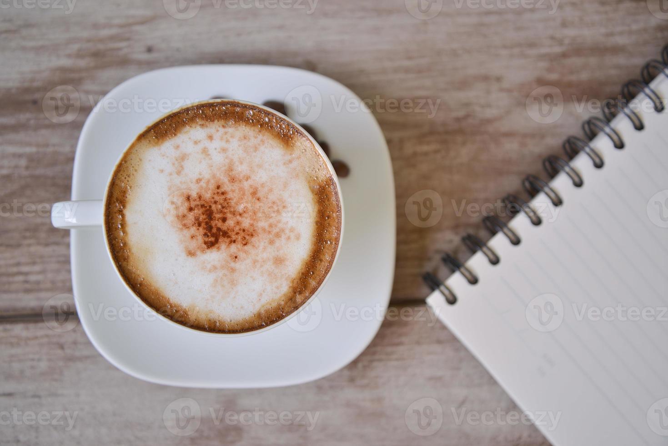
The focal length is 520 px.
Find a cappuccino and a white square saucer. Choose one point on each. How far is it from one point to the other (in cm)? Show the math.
Cappuccino: pixel (222, 216), depth ≈ 22.1 cm
White square saucer: pixel (293, 337), depth ≈ 25.8 cm
Offset across the image ≈ 6.5 cm
Depth offset = 25.8 - 22.1 = 3.7 cm
Total distance = sqrt(offset across the image^2 + depth offset^2) = sqrt(6.5^2 + 3.7^2) = 7.5 cm
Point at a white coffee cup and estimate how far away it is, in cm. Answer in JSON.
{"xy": [97, 219], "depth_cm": 21.3}
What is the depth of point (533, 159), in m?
0.285
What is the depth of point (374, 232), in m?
0.256
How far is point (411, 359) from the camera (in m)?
0.285
